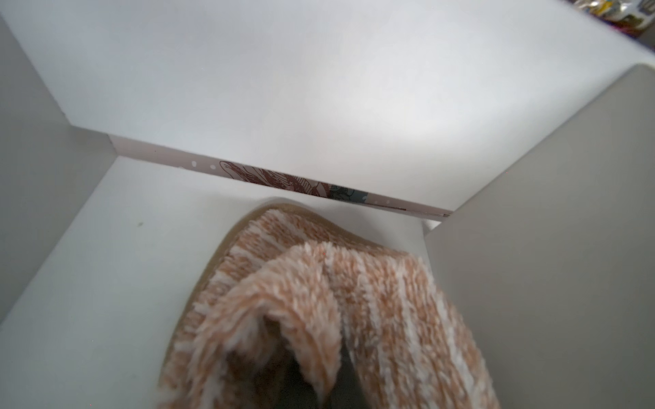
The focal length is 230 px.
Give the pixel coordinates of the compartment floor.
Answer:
(106, 266)

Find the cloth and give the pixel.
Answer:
(355, 300)

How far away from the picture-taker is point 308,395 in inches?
2.72

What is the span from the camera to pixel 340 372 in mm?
72

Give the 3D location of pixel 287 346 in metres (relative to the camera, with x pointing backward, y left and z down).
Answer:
(-0.082, 0.013, 0.049)

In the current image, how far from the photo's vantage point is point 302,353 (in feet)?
0.250

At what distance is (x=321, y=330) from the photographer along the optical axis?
0.080 metres

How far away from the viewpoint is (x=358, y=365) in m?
0.103

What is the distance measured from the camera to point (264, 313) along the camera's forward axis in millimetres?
82

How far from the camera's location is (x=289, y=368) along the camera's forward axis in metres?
0.080

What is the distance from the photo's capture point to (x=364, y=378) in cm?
10.1
